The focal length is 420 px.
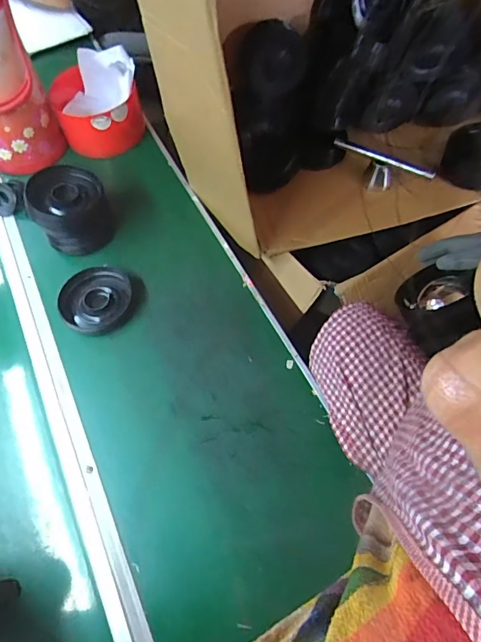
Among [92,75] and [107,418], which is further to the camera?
[92,75]

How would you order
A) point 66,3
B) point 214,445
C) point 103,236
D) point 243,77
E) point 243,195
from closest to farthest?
point 214,445 < point 243,195 < point 103,236 < point 243,77 < point 66,3

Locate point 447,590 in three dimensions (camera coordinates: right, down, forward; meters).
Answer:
(0.092, 0.120, 0.189)

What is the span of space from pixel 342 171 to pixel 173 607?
81.5 centimetres

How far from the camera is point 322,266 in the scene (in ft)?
2.670

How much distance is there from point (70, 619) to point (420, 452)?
476 mm

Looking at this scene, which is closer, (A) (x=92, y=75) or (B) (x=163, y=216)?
(B) (x=163, y=216)

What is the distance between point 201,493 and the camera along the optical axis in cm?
56.6

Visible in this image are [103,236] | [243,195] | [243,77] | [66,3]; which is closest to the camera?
[243,195]

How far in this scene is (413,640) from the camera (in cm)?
17.2

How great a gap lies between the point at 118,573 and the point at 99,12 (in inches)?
58.23

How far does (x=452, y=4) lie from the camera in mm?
754

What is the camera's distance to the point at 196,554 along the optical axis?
21.08 inches

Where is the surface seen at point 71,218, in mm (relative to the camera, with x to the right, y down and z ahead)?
(-288, -175, 721)

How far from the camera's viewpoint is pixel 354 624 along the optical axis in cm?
20.4

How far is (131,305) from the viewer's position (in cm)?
71.6

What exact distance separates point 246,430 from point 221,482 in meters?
0.078

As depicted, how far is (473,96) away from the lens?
887mm

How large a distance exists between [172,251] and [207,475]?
0.395 metres

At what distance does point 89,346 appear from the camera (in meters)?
0.669

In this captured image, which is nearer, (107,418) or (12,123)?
(107,418)

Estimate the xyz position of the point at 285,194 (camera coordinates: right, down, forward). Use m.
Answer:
(0.091, -0.255, 0.857)

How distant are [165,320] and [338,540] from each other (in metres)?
0.408
